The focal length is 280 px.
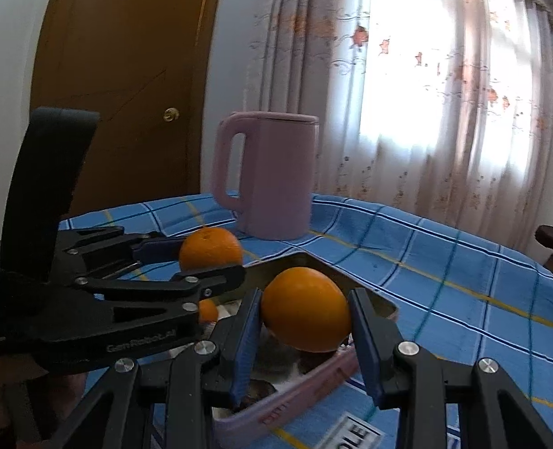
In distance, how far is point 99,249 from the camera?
0.494ft

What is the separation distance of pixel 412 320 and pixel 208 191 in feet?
3.31

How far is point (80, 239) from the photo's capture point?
151mm

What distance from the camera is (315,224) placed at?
536mm

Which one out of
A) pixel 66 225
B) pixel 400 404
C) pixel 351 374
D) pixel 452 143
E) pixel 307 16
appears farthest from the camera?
pixel 452 143

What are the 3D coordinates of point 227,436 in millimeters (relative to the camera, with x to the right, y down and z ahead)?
(-34, 129, 130)

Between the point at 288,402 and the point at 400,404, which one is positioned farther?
the point at 288,402

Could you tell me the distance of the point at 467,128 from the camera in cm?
117.2

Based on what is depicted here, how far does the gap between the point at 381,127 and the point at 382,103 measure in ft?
0.38

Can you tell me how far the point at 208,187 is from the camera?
1141 mm

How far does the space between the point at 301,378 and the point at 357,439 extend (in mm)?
70

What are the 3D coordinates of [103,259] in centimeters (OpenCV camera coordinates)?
(-11.5, 2.3, 15.4)

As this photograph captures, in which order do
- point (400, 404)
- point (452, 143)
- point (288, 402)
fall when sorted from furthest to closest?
1. point (452, 143)
2. point (288, 402)
3. point (400, 404)

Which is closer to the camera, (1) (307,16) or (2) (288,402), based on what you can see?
(2) (288,402)

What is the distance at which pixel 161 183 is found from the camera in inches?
41.84

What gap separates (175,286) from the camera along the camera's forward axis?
13.3cm

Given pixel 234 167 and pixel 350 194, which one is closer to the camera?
pixel 234 167

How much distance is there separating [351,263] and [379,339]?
1.111ft

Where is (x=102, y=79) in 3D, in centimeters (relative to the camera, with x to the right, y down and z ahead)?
(-67.5, -53.8, 78.2)

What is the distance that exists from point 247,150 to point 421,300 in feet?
1.15

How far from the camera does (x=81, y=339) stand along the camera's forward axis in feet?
0.25

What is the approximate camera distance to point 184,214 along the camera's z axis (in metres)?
0.49

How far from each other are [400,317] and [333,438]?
0.18 m
